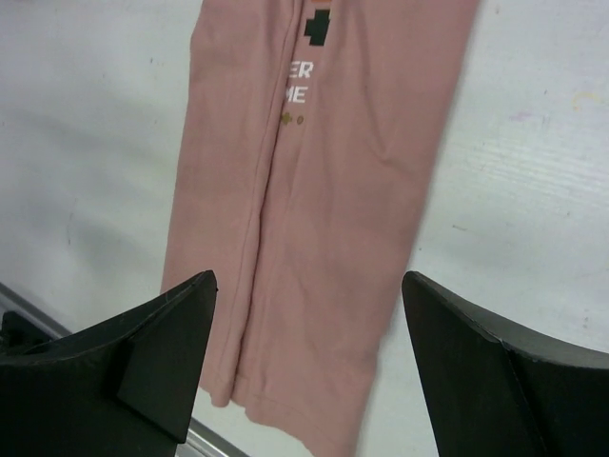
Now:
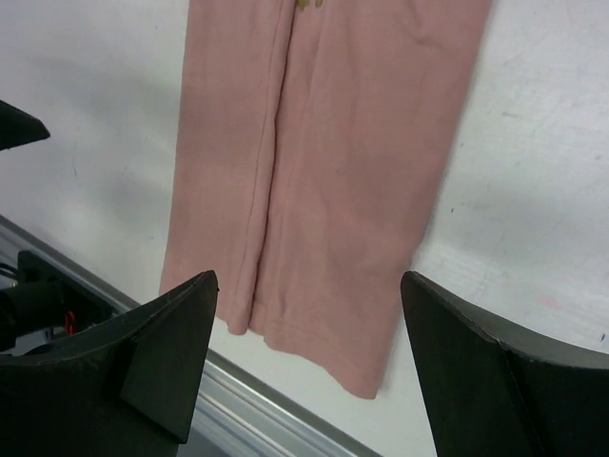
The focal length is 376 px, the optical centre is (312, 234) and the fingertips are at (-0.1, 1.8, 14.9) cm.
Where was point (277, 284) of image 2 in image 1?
[259, 360]
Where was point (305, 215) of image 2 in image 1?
[286, 300]
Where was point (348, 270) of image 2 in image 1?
[324, 352]
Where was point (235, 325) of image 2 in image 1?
[218, 397]
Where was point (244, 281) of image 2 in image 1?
[227, 356]
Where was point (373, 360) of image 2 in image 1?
[345, 434]
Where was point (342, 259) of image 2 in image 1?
[317, 342]
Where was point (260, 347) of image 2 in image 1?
[241, 418]
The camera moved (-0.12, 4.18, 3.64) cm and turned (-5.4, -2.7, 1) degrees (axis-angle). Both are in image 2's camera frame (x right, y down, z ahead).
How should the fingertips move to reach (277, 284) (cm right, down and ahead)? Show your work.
Match in image 1: (259, 360)
Lens distortion: small
Without the rotation = (259, 360) rotated by (5.4, 2.7, -1) degrees = (280, 322)
Shift in y = 322 - 284 = 38 px
Pixels from centre = 322 - 234 = 88 px
Depth = (focal length × move down - pixels from centre × move ahead) / shift = (376 × 4.18 - 88 × 3.64) / 38 = (1571.68 - 320.32) / 38 = 1251.36 / 38 = 32.9 cm
Right of the camera = (x - centre x) × depth / focal length = (277 - 312) × 32.9 / 376 = -3.1 cm
Down from the camera = (y - centre y) × depth / focal length = (284 - 234) × 32.9 / 376 = 4.4 cm
Offset = (right, down, depth) - fingertips = (-3.1, 4.4, 32.9) - (-0.1, 1.8, 14.9) = (-3.0, 2.6, 18.0) cm
Would closing now pinch that exact spot? no
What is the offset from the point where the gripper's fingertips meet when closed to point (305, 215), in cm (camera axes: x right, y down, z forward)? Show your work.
Match in image 1: (286, 300)
Lens distortion: small
Without the rotation = (286, 300) rotated by (5.4, 2.7, -1) degrees = (305, 264)
Shift in y = 264 - 215 = 49 px
Pixels from centre = 264 - 234 = 30 px
Depth = (focal length × move down - pixels from centre × move ahead) / shift = (376 × 4.18 - 30 × 3.64) / 49 = (1571.68 - 109.2) / 49 = 1462.48 / 49 = 29.8 cm
Right of the camera = (x - centre x) × depth / focal length = (305 - 312) × 29.8 / 376 = -0.6 cm
Down from the camera = (y - centre y) × depth / focal length = (215 - 234) × 29.8 / 376 = -1.5 cm
Offset = (right, down, depth) - fingertips = (-0.6, -1.5, 29.8) - (-0.1, 1.8, 14.9) = (-0.5, -3.3, 14.9) cm
Would closing now pinch that exact spot? no
